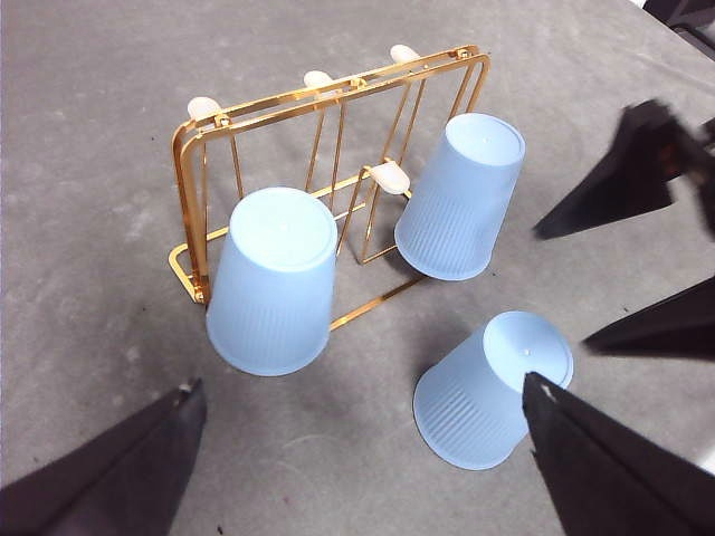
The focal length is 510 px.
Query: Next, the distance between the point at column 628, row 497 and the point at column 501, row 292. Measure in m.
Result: Roughly 0.396 meters.
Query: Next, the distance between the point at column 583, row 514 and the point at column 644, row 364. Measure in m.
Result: Roughly 0.414 meters.
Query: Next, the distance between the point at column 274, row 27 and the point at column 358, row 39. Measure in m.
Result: Roughly 0.105 meters.
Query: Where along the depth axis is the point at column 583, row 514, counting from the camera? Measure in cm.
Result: Roughly 9.4 centimeters.
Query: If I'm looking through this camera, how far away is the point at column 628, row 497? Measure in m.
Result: Roughly 0.080 meters.
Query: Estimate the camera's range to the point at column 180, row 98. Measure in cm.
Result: Roughly 52.6 centimeters.
